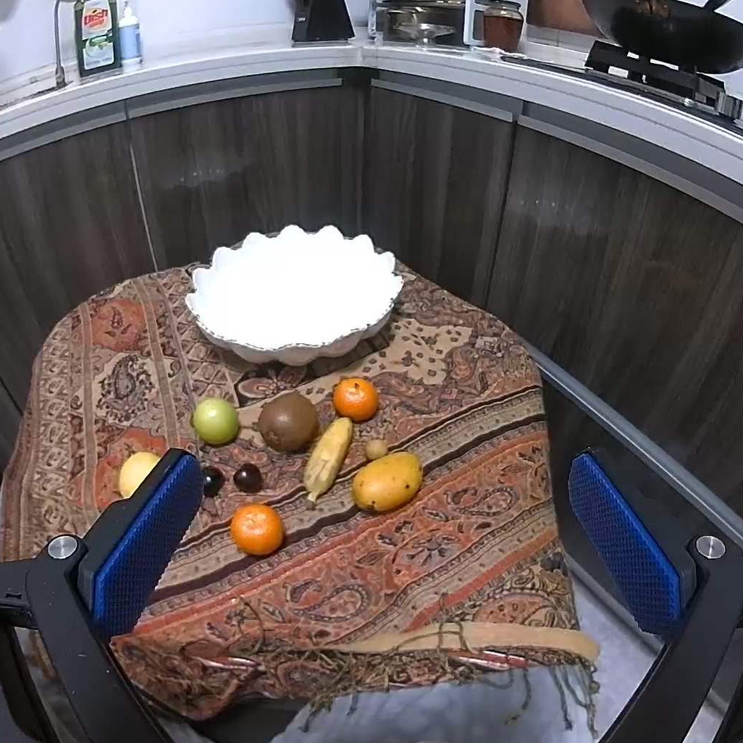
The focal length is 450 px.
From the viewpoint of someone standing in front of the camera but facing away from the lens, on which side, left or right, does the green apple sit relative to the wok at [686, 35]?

left

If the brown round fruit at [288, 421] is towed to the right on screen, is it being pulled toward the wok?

yes

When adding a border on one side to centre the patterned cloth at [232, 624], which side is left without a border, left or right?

right

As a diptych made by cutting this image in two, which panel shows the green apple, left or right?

left

